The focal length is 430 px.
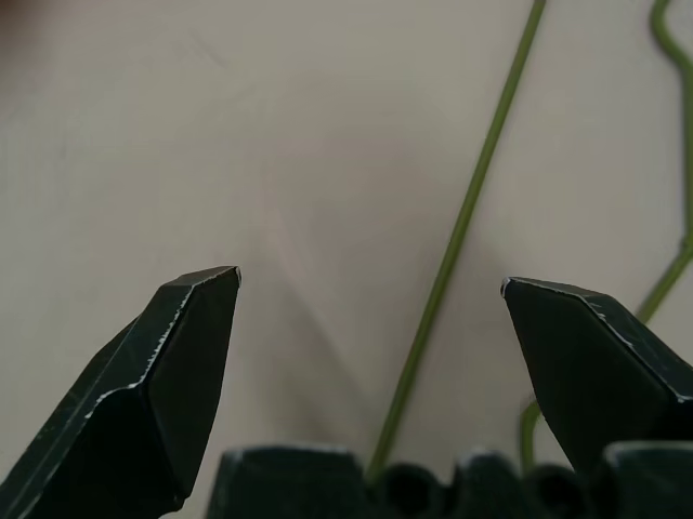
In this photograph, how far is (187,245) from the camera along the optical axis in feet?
0.437

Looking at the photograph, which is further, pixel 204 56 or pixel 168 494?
pixel 204 56

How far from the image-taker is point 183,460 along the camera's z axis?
0.214ft

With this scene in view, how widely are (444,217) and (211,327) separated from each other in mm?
90

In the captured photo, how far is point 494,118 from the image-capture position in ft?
0.499

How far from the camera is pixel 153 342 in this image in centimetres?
6.2

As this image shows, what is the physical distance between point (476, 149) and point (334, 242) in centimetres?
6.0

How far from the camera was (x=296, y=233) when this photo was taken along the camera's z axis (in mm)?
138

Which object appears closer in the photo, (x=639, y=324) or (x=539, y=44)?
(x=639, y=324)

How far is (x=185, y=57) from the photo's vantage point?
145mm

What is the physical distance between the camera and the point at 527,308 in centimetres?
9.1

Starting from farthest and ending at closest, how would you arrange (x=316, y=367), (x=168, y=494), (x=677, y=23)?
(x=677, y=23) → (x=316, y=367) → (x=168, y=494)

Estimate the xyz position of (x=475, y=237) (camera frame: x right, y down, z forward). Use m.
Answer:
(0.044, -0.007, 0.143)

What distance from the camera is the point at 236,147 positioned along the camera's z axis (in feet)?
0.466

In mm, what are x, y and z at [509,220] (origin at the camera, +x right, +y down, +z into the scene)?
(57, -13, 146)

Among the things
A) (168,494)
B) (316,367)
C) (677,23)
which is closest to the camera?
(168,494)

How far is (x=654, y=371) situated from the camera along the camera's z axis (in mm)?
59

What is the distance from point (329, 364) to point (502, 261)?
6.6cm

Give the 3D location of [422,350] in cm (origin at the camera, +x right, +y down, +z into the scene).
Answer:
(2.5, 2.9, 13.3)

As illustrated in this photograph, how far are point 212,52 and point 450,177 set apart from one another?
9.2 cm

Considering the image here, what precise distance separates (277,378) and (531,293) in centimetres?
7.4

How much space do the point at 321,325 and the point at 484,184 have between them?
74mm

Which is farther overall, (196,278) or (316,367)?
(316,367)
